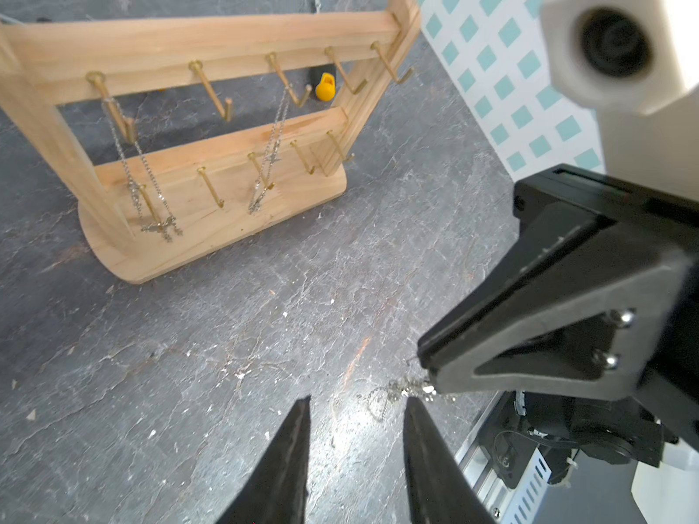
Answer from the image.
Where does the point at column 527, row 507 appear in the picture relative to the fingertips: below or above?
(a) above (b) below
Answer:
b
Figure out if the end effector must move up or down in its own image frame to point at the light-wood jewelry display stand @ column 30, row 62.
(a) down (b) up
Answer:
b
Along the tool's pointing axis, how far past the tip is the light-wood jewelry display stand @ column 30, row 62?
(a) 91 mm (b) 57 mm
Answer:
b
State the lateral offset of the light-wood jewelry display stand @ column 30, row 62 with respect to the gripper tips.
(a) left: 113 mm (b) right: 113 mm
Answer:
a
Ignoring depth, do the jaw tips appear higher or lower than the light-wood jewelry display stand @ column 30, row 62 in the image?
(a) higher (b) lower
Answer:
b
